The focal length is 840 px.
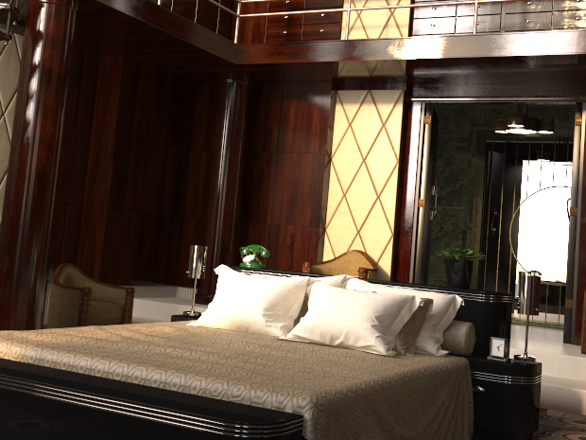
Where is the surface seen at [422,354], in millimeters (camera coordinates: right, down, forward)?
(562, 582, 3702)

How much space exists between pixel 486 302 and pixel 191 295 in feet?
12.5

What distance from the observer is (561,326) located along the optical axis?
771cm

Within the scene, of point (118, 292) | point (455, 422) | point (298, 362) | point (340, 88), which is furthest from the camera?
point (340, 88)

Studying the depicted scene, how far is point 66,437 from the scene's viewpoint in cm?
246

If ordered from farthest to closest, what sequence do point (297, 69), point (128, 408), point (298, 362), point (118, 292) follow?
point (297, 69) > point (118, 292) > point (298, 362) > point (128, 408)

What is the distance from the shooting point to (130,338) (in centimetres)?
334

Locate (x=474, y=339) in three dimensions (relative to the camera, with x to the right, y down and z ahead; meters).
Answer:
(0.86, 0.56, 4.03)

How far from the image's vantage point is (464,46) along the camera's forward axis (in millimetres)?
5753

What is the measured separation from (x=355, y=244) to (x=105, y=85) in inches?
94.0

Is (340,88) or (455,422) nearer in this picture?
(455,422)

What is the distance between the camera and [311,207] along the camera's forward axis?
6.92 m

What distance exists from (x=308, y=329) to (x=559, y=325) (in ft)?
15.5

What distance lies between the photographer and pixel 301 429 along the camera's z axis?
2372mm

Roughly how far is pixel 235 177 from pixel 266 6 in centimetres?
166

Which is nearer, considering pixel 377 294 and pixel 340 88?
pixel 377 294

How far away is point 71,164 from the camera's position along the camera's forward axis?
6499mm

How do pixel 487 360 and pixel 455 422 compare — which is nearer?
pixel 455 422

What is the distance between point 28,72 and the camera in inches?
196

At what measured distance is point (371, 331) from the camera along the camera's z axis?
3531mm

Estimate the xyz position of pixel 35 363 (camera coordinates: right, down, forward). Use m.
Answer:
(-0.87, 0.48, 2.85)

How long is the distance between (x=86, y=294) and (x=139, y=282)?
1.44 m

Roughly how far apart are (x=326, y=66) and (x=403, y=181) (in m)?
1.15
